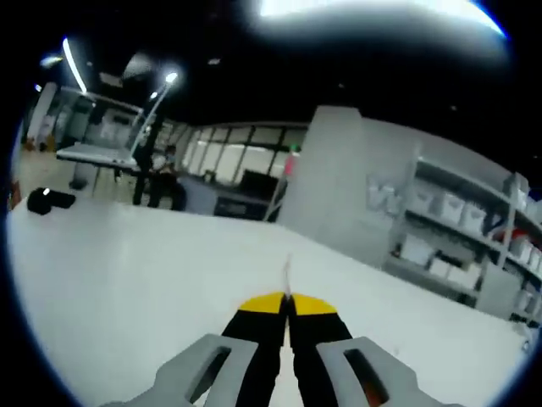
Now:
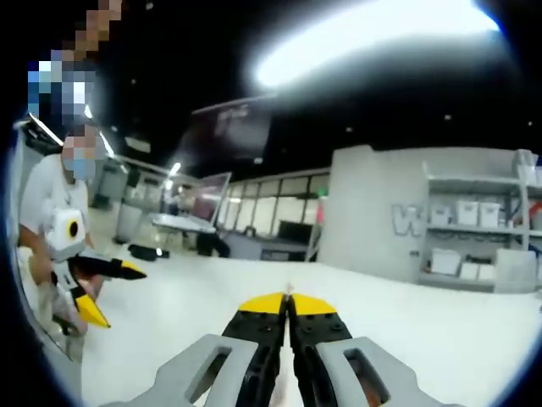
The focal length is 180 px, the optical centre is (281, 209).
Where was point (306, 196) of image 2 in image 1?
[277, 148]
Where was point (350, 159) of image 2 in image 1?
[333, 119]
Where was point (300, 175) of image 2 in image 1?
[275, 126]
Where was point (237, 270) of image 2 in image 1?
[160, 228]
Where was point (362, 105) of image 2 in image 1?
[363, 67]
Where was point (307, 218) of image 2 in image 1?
[274, 170]
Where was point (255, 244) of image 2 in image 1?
[211, 191]
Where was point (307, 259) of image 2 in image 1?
[267, 217]
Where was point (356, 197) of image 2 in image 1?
[331, 159]
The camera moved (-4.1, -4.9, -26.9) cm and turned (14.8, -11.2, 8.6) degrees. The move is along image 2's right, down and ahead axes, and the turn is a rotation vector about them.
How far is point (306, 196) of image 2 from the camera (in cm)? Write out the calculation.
Same point in image 1: (277, 148)
Lens distortion: small
Corrected for the turn = (277, 148) rotated by (-14.8, 11.2, -8.6) degrees = (306, 195)
Disparity in y = 195 − 196 = -1 px, too small to triangulate
Depth ≈ 404.6 cm
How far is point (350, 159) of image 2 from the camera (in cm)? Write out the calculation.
Same point in image 1: (333, 119)
Lens distortion: too large to triangulate
Depth ≈ 293.3 cm
